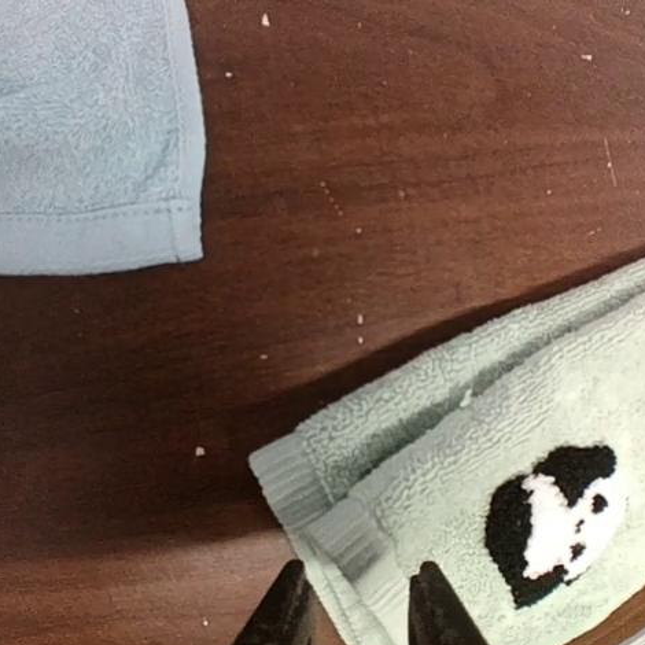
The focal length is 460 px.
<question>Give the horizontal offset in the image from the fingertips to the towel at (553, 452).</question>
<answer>Right 6.0cm</answer>
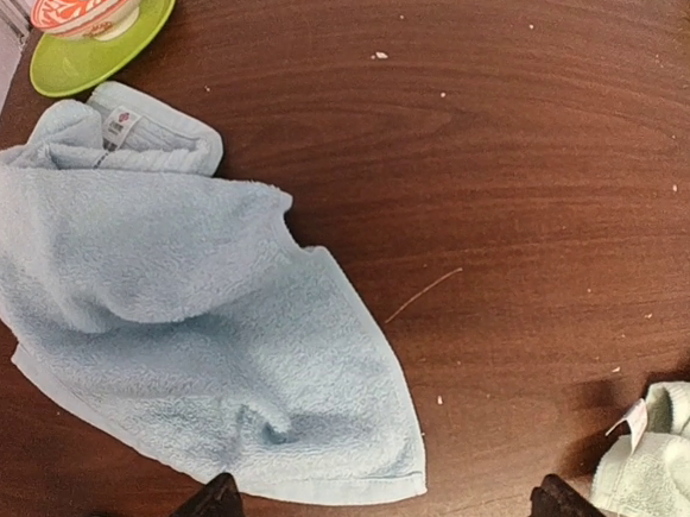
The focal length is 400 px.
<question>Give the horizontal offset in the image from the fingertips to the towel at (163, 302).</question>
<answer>Left 11.6cm</answer>
